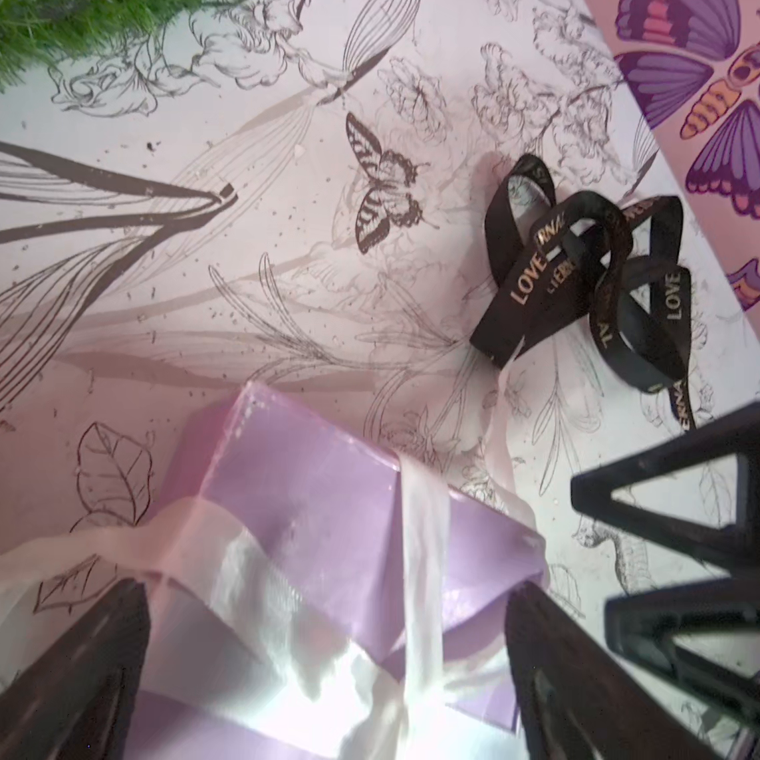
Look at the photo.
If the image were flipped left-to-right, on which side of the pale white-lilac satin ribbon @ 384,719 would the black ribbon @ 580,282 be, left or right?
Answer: Left
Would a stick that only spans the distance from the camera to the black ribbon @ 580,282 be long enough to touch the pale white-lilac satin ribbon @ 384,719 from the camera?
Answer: Yes
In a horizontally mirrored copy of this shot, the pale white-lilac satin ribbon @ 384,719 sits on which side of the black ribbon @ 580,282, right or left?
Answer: Right
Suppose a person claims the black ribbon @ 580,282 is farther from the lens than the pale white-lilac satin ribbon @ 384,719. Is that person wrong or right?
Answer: Right
